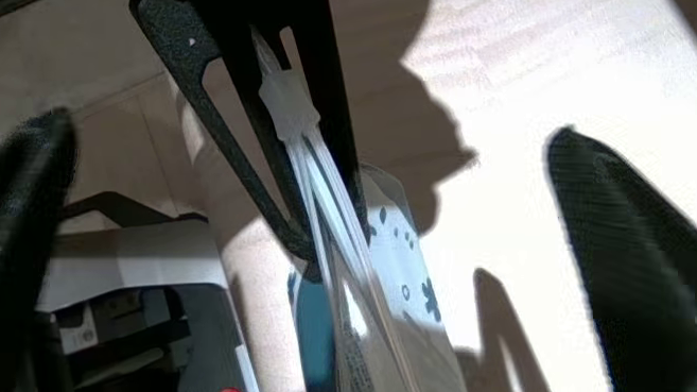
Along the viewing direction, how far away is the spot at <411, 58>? 29.4 cm
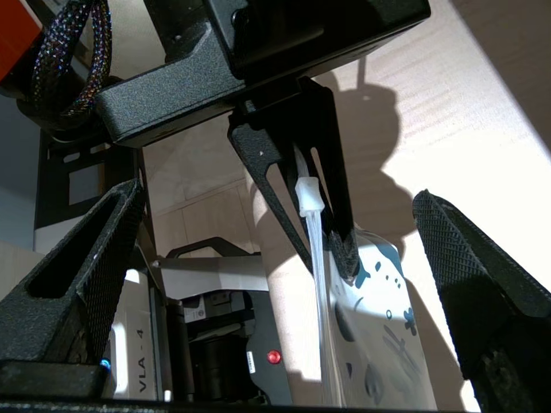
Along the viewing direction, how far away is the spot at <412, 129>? 29.1 cm
